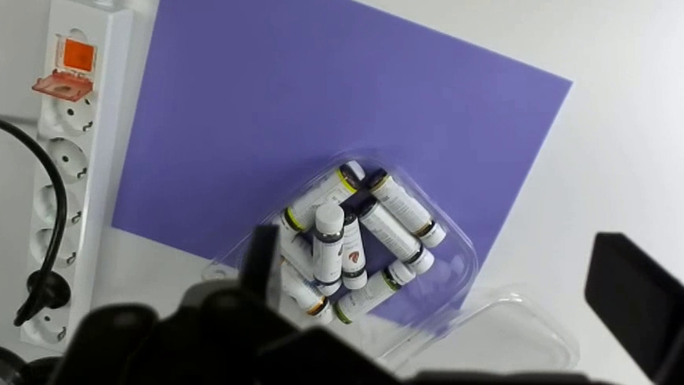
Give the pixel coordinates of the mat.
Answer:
(297,88)

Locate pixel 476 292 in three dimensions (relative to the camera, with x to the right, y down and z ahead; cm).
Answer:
(12.3, 9.1, 53.0)

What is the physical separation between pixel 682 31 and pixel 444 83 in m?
0.179

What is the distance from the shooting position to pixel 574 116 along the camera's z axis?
0.465 meters

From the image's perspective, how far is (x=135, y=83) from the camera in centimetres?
47.0

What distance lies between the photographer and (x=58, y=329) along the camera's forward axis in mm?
536

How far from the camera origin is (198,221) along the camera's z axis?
517mm

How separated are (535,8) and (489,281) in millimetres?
238

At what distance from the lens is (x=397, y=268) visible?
0.503m

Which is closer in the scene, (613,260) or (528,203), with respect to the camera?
(613,260)

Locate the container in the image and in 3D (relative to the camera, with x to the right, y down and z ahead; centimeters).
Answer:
(366, 239), at (2.2, 4.1, 51.3)

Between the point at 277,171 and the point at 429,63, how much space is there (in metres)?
0.156

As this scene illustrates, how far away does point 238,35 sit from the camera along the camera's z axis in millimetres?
452

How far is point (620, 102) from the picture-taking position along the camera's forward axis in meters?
0.459

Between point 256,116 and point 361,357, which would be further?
point 256,116

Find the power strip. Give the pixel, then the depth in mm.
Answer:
(78, 73), 434 mm

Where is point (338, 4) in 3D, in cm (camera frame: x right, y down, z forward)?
(-0.3, -14.5, 44.0)

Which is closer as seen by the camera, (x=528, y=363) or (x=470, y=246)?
(x=470, y=246)

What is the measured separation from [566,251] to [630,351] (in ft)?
1.287

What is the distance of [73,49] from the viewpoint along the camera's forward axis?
427mm
